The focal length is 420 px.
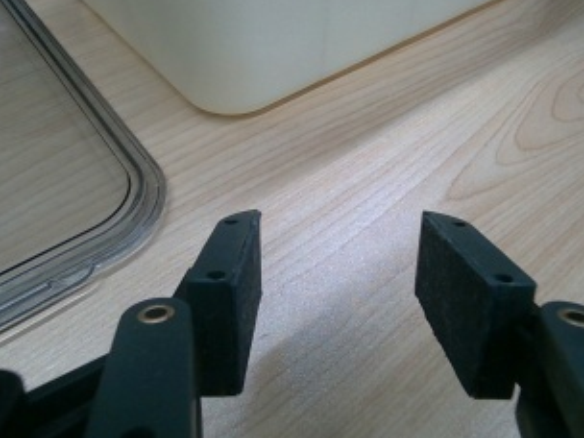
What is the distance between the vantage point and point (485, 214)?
0.15 metres

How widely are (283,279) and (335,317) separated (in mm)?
21

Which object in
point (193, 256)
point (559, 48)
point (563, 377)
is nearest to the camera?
point (563, 377)

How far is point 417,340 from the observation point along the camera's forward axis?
0.392 feet

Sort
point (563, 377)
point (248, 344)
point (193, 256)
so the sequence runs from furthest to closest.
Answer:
point (193, 256) > point (248, 344) > point (563, 377)

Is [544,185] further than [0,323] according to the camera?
Yes

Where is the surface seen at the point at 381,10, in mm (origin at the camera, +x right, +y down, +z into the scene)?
(40, -94, 187)

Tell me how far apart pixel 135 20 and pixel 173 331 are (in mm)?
168

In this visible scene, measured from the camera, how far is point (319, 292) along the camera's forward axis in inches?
5.12

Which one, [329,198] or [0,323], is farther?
[329,198]

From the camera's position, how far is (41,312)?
0.13 m

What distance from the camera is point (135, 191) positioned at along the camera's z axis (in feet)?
0.49

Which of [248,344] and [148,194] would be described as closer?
[248,344]

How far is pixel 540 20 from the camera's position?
238 mm

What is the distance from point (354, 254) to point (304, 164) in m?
0.04

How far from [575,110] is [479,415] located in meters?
0.15

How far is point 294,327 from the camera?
0.403 ft

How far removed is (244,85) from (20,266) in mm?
102

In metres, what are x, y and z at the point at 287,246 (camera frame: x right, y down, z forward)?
(-0.002, 0.009, 0.141)

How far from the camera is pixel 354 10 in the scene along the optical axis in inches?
6.94

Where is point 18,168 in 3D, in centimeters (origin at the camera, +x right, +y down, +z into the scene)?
(-10.6, -2.0, 16.3)

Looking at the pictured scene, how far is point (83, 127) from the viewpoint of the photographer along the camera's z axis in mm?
177

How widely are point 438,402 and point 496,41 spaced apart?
199 mm
